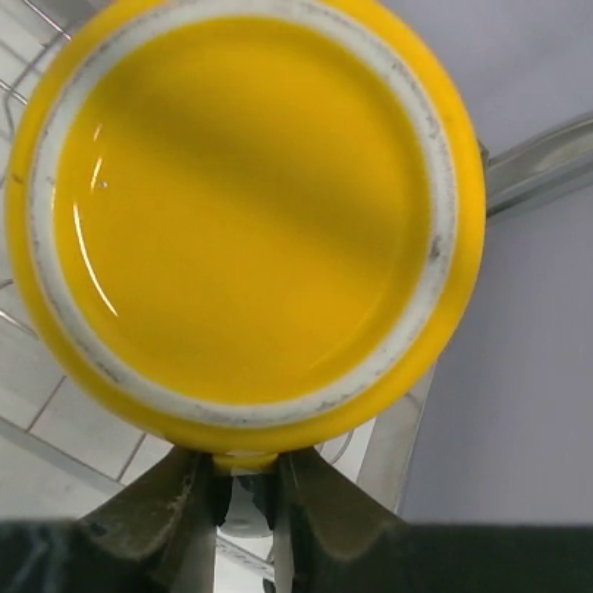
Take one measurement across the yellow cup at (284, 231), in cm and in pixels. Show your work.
Real span ≈ 7.5 cm
Endpoints: (9, 231), (482, 231)
Apparent span = 482 − 9 = 473 px
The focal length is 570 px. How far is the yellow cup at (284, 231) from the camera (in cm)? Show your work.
Distance from the camera = focal length × real span ÷ apparent span = 570 × 7.5 ÷ 473 = 9.0 cm
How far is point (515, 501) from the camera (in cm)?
33.6
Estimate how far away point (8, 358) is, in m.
0.249
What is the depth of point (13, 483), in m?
0.240
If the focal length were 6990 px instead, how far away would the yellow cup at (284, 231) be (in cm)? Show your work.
Distance from the camera = focal length × real span ÷ apparent span = 6990 × 7.5 ÷ 473 = 110.8 cm
